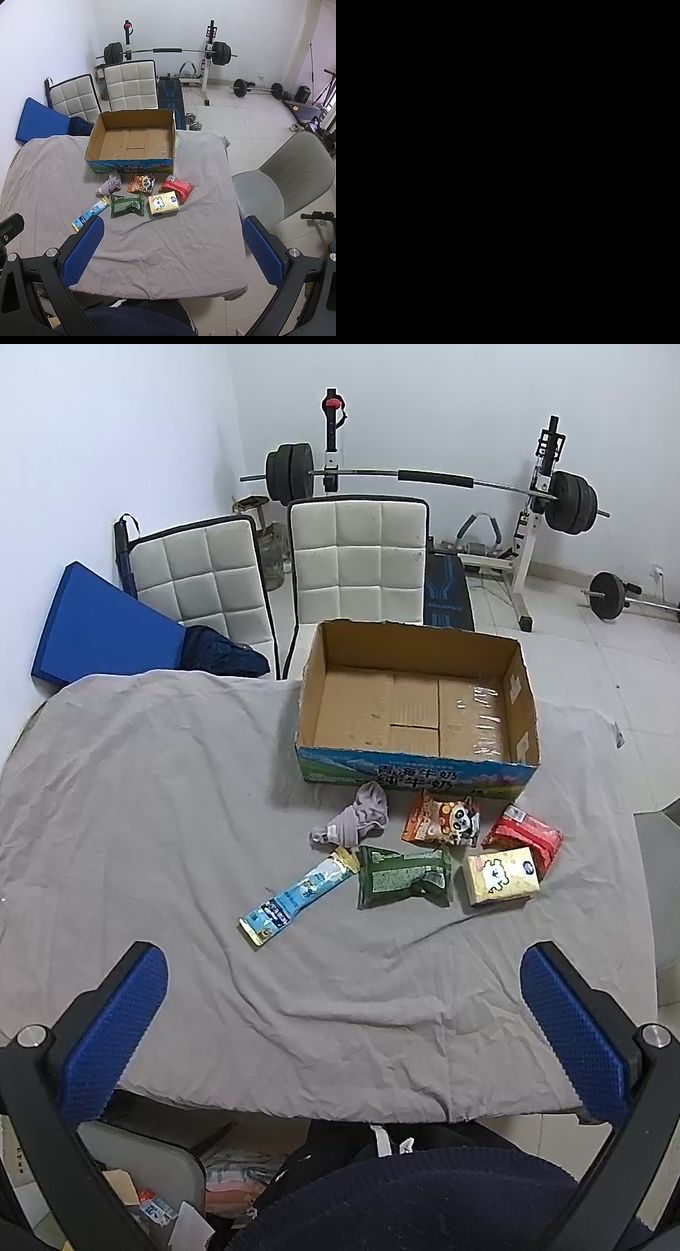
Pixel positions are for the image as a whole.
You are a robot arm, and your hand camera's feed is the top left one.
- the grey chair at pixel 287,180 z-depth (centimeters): 80.8
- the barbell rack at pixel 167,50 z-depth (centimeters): 144.8
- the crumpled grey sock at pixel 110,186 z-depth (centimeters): 55.7
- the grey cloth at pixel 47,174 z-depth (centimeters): 57.6
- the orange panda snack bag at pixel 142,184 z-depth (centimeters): 56.5
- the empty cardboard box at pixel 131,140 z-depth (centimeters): 67.9
